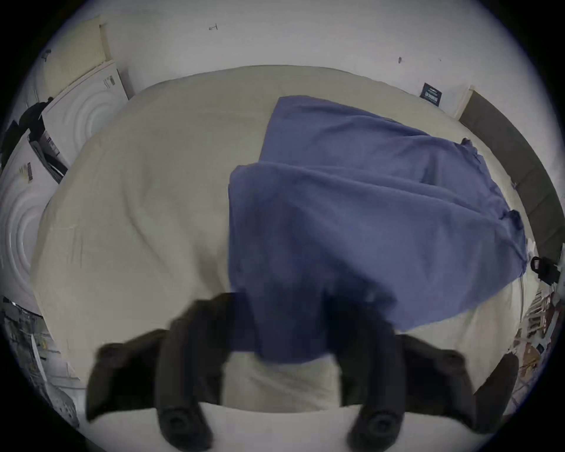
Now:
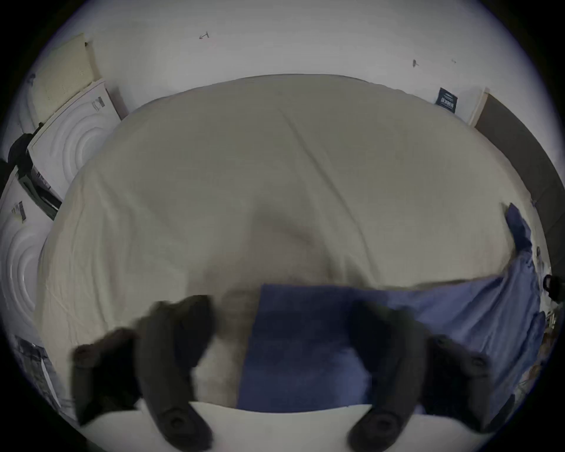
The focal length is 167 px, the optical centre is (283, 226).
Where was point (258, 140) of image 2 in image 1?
[263, 100]
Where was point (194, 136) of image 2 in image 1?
[215, 99]
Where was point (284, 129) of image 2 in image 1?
[280, 96]
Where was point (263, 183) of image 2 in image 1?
[267, 116]
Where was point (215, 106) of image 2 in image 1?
[226, 84]
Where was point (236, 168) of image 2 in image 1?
[249, 111]
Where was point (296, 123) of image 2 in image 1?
[289, 93]
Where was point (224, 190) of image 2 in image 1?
[242, 119]
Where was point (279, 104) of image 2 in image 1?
[277, 84]
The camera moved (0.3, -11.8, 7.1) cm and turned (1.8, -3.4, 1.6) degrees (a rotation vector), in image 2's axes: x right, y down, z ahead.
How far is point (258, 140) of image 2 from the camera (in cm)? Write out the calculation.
Match in image 1: (263, 100)
Lens distortion: too large to triangulate
Estimated depth ≈ 18.9 cm
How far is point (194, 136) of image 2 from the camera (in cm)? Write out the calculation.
Match in image 1: (215, 99)
Lens distortion: too large to triangulate
Estimated depth ≈ 21.2 cm
